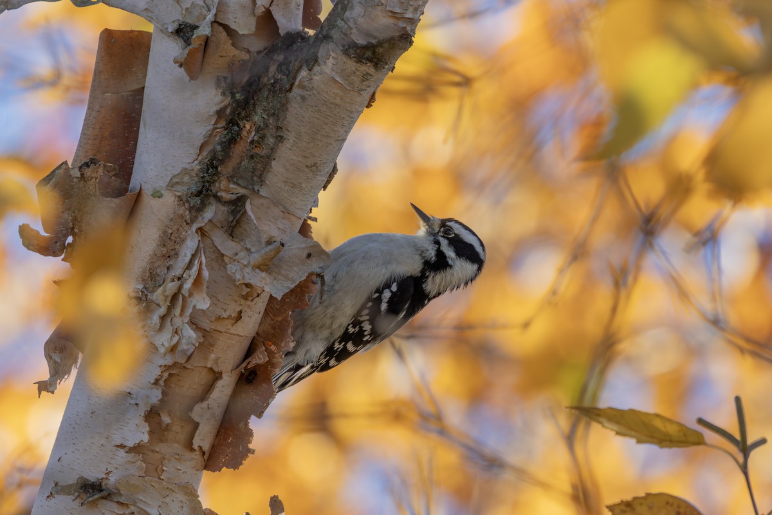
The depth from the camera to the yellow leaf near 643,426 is 465 millimetres.
